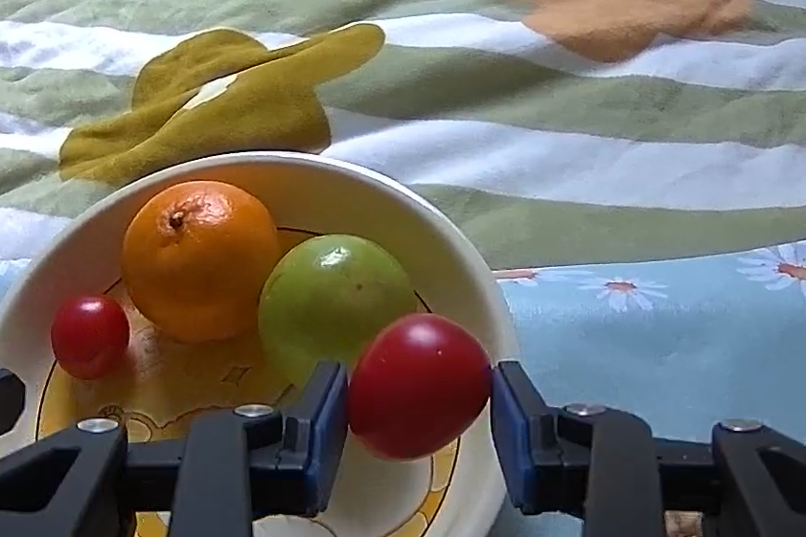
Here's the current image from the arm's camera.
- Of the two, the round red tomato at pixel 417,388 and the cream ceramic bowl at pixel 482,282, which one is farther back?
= cream ceramic bowl
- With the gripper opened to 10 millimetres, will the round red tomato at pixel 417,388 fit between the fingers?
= No.
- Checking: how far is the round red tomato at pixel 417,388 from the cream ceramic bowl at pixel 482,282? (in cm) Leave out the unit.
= 10.6
